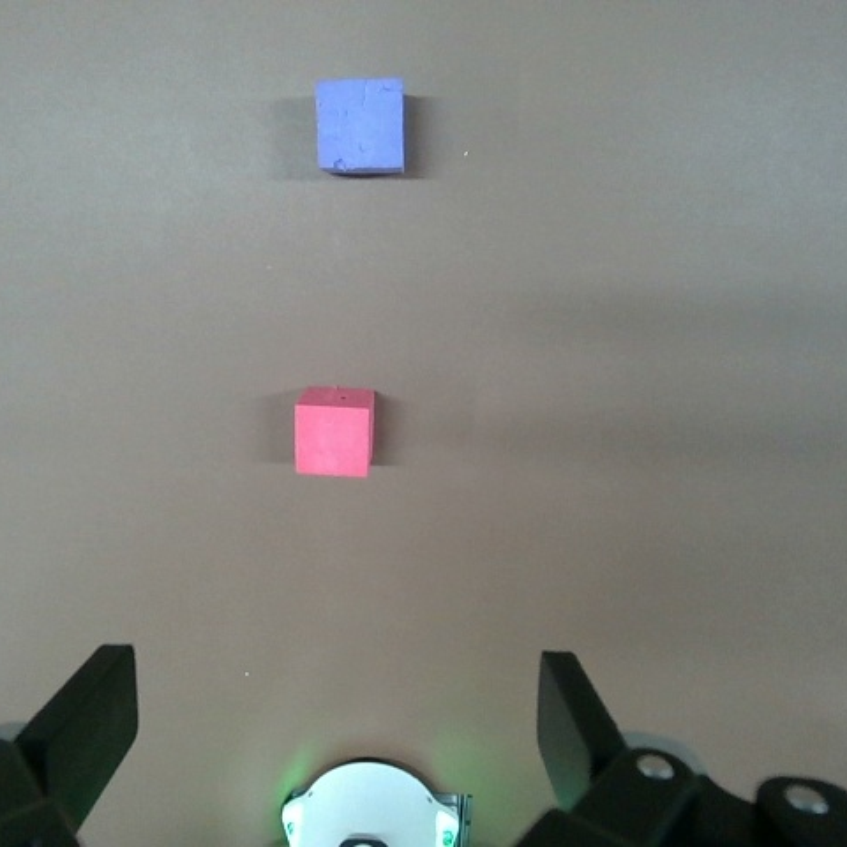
**What's the lateral misalignment of the pinkish-red block located at [334, 419] relative to the jaws? Tell me briefly.**
Around 0.028 meters left.

**from the fingertips, is the purple block located at [359, 110] under 0.26 meters away**
No.

**The pinkish-red block located at [334, 419]: does the gripper go up or down in its camera picture to point straight at it? Tell me briefly.**
Up, as the camera sees it.

**Please estimate how far the pinkish-red block located at [334, 419] lies ahead of the gripper tips along its pointing axis. Tell me briefly.**
0.388 meters in the pointing direction.

